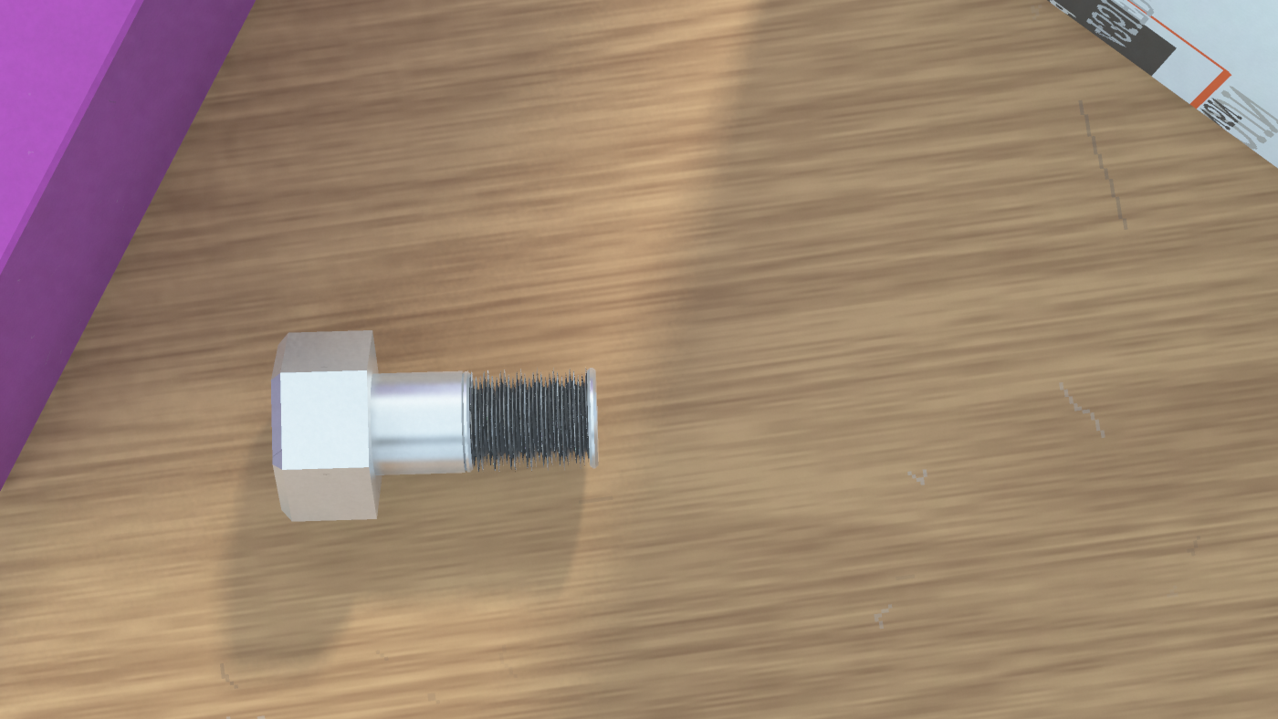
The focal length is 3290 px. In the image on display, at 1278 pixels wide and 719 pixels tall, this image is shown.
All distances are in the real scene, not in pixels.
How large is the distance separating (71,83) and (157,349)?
0.253 feet

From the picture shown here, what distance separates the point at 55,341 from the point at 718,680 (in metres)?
0.114

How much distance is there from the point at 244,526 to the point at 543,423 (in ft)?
0.172

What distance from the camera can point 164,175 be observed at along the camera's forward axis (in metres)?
0.516

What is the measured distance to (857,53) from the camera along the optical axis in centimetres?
51.7

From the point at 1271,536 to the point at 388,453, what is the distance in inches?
5.42

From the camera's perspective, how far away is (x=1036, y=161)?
1.692 ft

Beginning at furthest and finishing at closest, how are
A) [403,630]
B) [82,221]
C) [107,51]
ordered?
[403,630] > [82,221] > [107,51]

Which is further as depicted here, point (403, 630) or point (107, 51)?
point (403, 630)

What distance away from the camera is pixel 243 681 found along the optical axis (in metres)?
0.509

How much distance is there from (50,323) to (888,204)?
0.131m

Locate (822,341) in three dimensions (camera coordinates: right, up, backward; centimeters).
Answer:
(2.9, 0.3, -51.3)

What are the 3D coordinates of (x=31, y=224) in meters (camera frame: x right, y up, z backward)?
(-0.083, 0.018, -0.447)

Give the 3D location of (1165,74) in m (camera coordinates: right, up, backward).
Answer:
(0.082, 0.044, -0.510)

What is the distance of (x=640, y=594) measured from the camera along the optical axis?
1.673ft

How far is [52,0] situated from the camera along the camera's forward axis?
1.463 feet

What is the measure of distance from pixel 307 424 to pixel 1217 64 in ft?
0.475

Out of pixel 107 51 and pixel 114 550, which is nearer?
pixel 107 51

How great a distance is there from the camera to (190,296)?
51.4 centimetres

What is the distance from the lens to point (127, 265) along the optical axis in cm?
51.4

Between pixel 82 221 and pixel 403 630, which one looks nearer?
pixel 82 221

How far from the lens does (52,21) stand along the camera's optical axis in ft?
1.462

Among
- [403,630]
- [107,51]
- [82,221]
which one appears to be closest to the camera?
[107,51]
